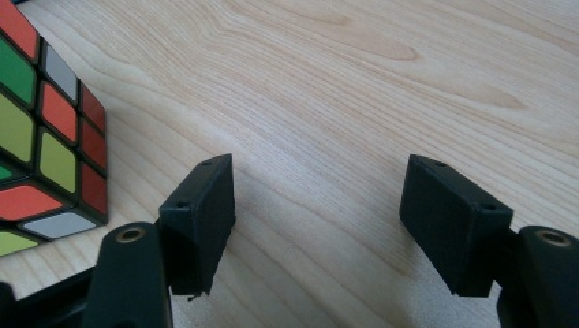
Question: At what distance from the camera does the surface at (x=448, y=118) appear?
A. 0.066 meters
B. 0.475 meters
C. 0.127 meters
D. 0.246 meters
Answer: C

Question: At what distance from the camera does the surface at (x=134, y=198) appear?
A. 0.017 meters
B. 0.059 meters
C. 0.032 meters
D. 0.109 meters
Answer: D

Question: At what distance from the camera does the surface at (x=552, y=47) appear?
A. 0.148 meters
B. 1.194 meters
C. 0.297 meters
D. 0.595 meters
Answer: A

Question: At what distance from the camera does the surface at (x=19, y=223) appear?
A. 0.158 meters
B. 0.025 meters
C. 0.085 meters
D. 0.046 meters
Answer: C

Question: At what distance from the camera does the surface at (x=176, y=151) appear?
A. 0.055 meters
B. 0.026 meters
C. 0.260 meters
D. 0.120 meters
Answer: D

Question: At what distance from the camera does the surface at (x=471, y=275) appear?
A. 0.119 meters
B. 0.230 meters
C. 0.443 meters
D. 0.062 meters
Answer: D

